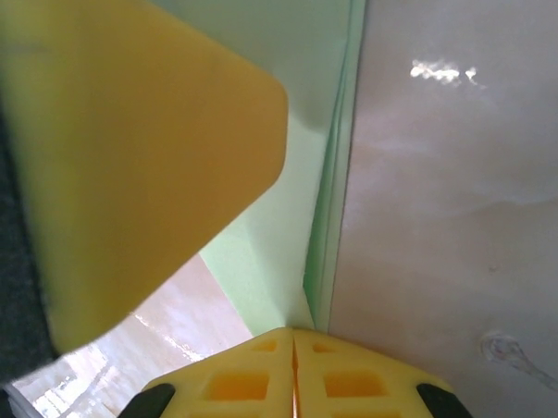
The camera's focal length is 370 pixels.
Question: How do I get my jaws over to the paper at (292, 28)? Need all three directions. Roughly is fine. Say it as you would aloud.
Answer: Zero centimetres left, then seven centimetres up, then zero centimetres forward.

